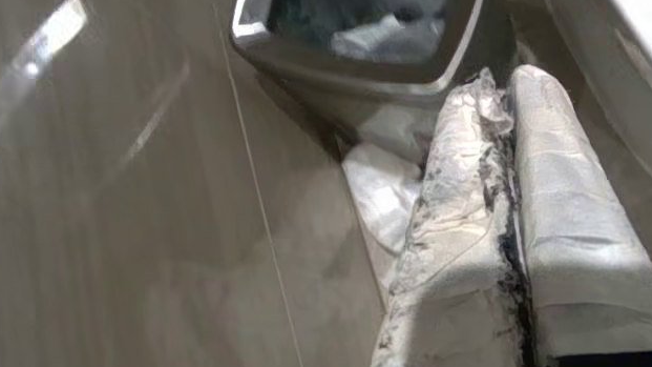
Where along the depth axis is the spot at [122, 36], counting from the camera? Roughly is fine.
0.46 m.
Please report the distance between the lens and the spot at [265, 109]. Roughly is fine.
0.68 m.
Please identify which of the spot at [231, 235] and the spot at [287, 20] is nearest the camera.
The spot at [231, 235].
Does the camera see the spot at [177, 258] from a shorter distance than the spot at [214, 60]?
Yes.
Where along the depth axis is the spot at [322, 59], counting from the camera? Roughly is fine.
0.58 m.
